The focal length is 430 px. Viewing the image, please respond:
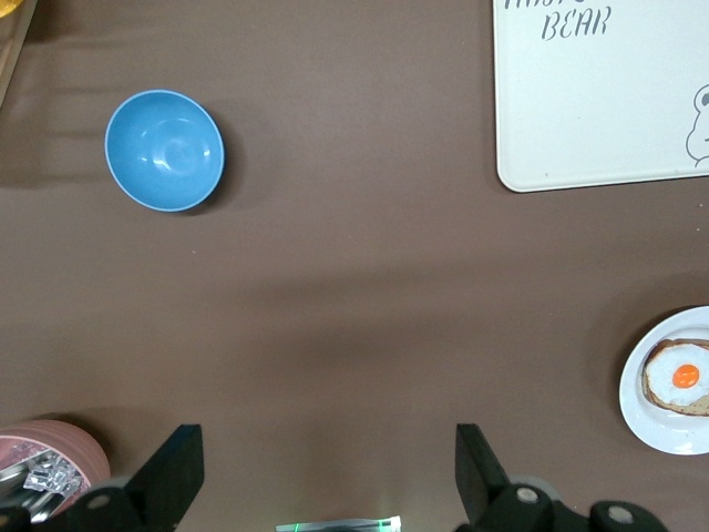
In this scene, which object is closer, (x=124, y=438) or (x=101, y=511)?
(x=101, y=511)

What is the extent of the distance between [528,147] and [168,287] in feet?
1.652

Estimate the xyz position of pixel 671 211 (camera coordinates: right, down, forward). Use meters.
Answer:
(0.416, -0.079, 0.563)

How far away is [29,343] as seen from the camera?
586 mm

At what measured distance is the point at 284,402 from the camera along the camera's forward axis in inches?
24.10

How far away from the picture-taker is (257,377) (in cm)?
60.3

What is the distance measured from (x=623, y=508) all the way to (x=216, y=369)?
572 millimetres

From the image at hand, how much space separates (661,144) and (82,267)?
771 millimetres

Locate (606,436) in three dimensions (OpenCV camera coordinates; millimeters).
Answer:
(370, 246, 633)

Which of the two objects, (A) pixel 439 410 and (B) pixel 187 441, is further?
(A) pixel 439 410

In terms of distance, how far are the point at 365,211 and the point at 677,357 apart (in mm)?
473

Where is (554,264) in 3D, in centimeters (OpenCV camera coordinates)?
(26.4, -0.9, 57.5)

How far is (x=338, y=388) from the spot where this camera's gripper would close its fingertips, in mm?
457

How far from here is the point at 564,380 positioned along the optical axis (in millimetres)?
612

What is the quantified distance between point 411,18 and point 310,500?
67.9 centimetres

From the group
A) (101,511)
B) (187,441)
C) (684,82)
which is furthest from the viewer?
(684,82)

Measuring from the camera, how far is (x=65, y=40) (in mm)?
506

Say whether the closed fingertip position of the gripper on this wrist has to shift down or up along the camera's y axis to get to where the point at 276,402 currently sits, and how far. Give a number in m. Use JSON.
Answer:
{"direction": "down", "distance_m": 0.126}

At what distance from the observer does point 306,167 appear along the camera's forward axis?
54.3cm

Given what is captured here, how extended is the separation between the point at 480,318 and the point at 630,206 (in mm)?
245

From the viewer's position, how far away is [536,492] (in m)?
0.104

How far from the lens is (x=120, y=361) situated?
0.595 metres

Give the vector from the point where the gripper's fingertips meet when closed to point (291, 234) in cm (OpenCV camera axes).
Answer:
(-7.6, -11.0, 39.6)

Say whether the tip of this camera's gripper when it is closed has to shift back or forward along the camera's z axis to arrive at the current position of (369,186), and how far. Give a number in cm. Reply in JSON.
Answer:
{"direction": "forward", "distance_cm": 38.5}

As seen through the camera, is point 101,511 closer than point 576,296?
Yes

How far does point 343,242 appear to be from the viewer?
564 mm

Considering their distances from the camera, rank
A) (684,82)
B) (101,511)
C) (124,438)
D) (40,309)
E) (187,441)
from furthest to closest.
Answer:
(124,438)
(40,309)
(684,82)
(187,441)
(101,511)
